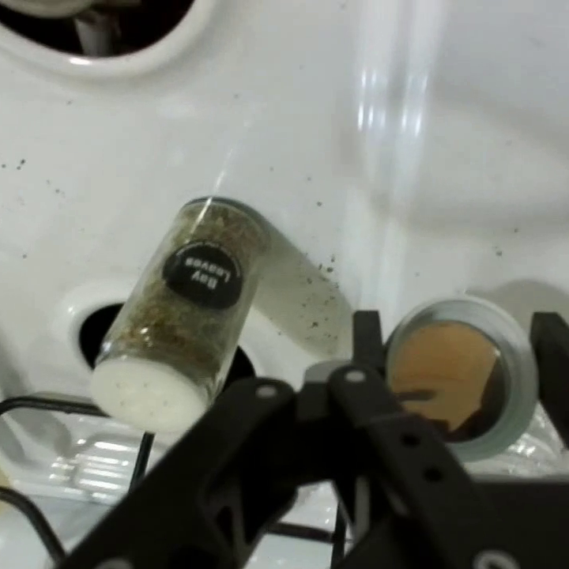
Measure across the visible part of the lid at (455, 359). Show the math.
Physical span ≈ 4.6 cm
Endpoints: (408, 315), (527, 427)
Apparent span = √((527 - 408)² + (427 - 315)²) = 163 px
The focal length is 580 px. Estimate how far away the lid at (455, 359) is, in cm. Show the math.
Depth = focal length · physical span / apparent span = 580 · 4.6 / 163 = 16.4 cm
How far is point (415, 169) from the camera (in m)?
0.203
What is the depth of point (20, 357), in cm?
35.3
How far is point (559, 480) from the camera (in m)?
0.096
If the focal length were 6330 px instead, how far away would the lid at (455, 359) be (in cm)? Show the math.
Depth = focal length · physical span / apparent span = 6330 · 4.6 / 163 = 178.6 cm
